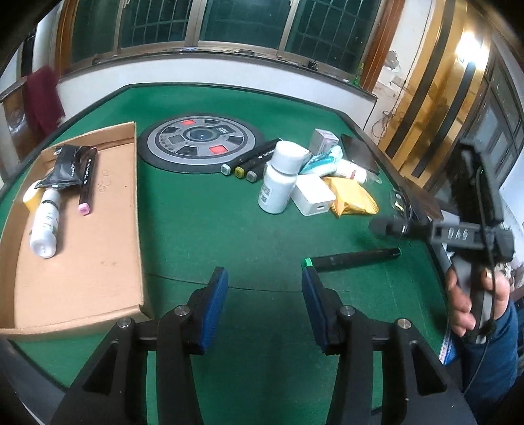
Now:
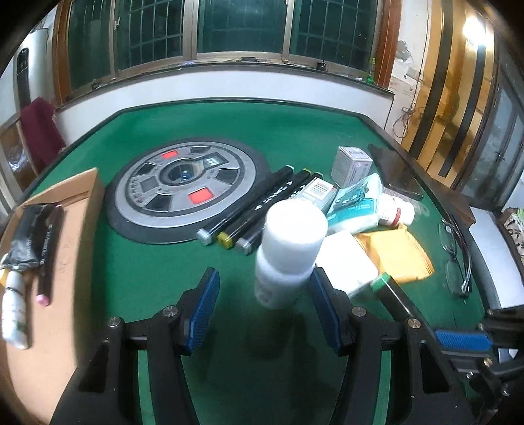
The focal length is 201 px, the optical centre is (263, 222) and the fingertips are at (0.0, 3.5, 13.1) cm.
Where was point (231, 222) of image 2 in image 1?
[242, 163]
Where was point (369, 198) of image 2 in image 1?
[331, 156]
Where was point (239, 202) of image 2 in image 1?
[246, 154]
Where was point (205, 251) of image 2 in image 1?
[225, 179]
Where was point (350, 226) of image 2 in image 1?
[318, 171]
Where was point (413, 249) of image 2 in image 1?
[363, 195]
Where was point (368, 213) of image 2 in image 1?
[329, 163]
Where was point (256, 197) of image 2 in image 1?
[257, 153]
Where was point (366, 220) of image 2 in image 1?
[328, 168]
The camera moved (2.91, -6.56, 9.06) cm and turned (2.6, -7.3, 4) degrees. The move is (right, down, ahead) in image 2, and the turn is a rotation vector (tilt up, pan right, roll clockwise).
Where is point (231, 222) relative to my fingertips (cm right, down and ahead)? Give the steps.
Same point in image 1: (242, 163)
Lens distortion: small
Without the rotation = (242, 163) rotated by (-2.6, 7.3, -4) degrees = (264, 174)
Parallax in y = 174 − 222 = -48 px
Pixels from centre = 174 − 222 = -48 px
Depth = (focal length × move down − pixels from centre × move ahead) / parallax = (201 × (-6.56) − (-48) × 9.06) / (-48) = (-1318.56 − (-434.88)) / (-48) = -883.68 / (-48) = 18.4 cm
Right of the camera = (x − centre x) × depth / focal length = (231 − 263) × 18.4 / 201 = -2.9 cm
Down from the camera = (y − centre y) × depth / focal length = (222 − 222) × 18.4 / 201 = 0.0 cm
Offset = (right, down, depth) − fingertips = (-2.9, 0.0, 18.4) − (0.0, 3.5, 13.1) = (-2.9, -3.5, 5.3) cm
Would closing now pinch that exact spot? no
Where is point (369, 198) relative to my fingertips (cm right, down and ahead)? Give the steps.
Same point in image 1: (331, 156)
Lens distortion: too large to triangulate
Estimated depth ≈ 15.7 cm
Right of the camera ≈ 9.3 cm
Down from the camera ≈ -2.1 cm
Offset = (right, down, depth) − fingertips = (9.3, -2.1, 15.7) − (0.0, 3.5, 13.1) = (9.3, -5.6, 2.6) cm
Would closing now pinch that exact spot? no
